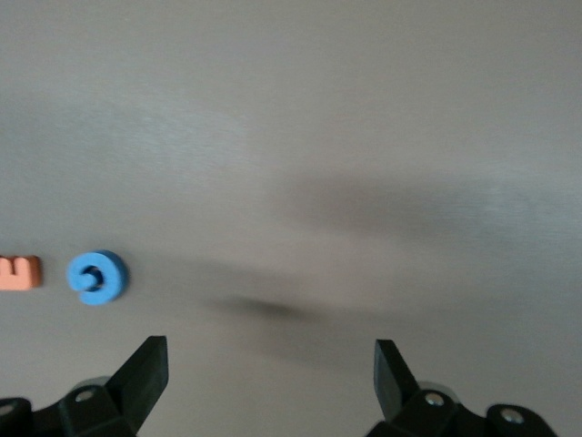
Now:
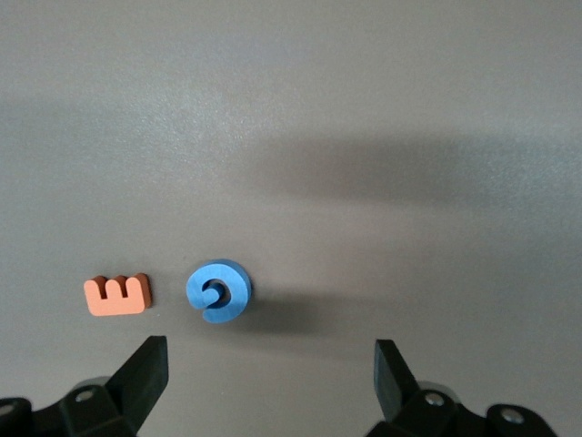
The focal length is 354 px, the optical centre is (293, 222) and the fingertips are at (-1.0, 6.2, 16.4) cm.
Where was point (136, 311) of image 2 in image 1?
[21, 288]
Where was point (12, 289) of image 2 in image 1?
out of view
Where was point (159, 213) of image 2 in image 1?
[53, 204]
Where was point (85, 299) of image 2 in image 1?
out of view
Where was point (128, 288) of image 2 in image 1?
[16, 266]
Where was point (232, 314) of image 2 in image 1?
[106, 298]
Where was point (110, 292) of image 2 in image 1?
[2, 269]
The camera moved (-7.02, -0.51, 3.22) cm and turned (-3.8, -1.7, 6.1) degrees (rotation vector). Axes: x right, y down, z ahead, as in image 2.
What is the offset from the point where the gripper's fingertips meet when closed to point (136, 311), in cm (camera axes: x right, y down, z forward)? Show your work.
Same point in image 1: (21, 288)
Lens distortion: small
Without the rotation = (21, 288) rotated by (3.8, 1.7, -6.1) degrees = (48, 290)
Parallax in x = 48 - 136 = -88 px
Pixels from centre = 48 - 293 = -245 px
Depth = (focal length * move right - pixels from centre * move ahead) / parallax = (354 * (-7.02) - (-245) * 3.22) / (-88) = (-2485.08 - (-788.9)) / (-88) = -1696.18 / (-88) = 19.3 cm
Right of the camera = (x - centre x) * depth / focal length = (136 - 293) * 19.3 / 354 = -8.6 cm
Down from the camera = (y - centre y) * depth / focal length = (311 - 222) * 19.3 / 354 = 4.9 cm
From the fingertips = (right, down, depth) - fingertips = (-8.6, 4.9, 19.3) - (-1.0, 6.2, 16.4) = (-7.6, -1.3, 2.9) cm
Would the fingertips close on that exact spot? no
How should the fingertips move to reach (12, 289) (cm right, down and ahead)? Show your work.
Same point in image 1: out of view, so can't triangulate
Depth ~ 19.5 cm
Right of the camera ~ -15.7 cm
Down from the camera ~ 3.7 cm
From the fingertips = (right, down, depth) - fingertips = (-15.7, 3.7, 19.5) - (-1.0, 6.2, 16.4) = (-14.7, -2.5, 3.1) cm
Would the fingertips close on that exact spot? no
